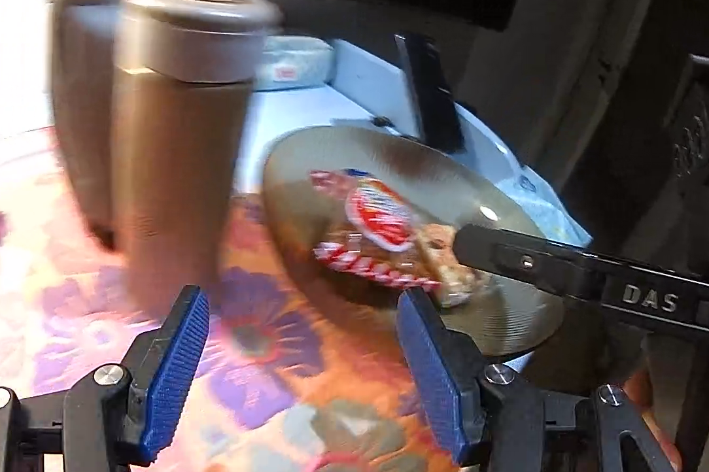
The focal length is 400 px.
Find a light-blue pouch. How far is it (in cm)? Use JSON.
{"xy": [295, 60], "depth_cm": 57.4}
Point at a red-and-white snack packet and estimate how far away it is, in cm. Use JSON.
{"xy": [377, 230], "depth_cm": 29.3}
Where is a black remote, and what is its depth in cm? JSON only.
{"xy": [432, 96], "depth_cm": 45.5}
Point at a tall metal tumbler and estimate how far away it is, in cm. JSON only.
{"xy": [177, 135], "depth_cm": 16.3}
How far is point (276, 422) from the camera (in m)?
0.205
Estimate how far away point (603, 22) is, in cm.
120.3
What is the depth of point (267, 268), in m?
0.302
